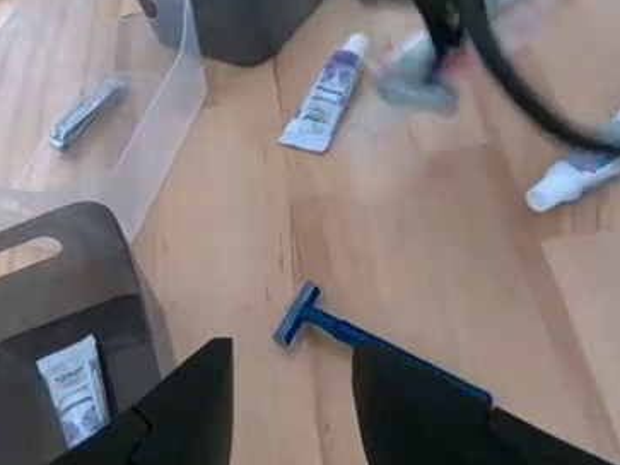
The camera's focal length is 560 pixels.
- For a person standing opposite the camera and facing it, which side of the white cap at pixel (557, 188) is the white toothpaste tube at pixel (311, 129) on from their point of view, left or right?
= right
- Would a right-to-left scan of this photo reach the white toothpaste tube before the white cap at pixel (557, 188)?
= no
